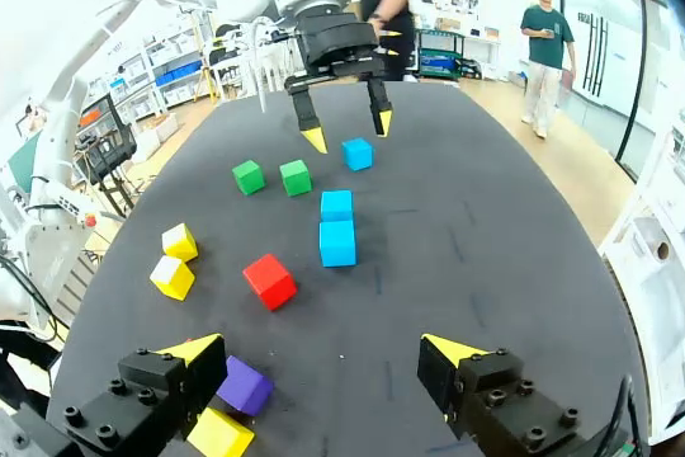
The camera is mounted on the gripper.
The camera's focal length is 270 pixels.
Q: Before I do anything, I need to know how wide the blue cube at (339, 253) is.
[A] 4.1 centimetres [B] 2.9 centimetres
A: [B]
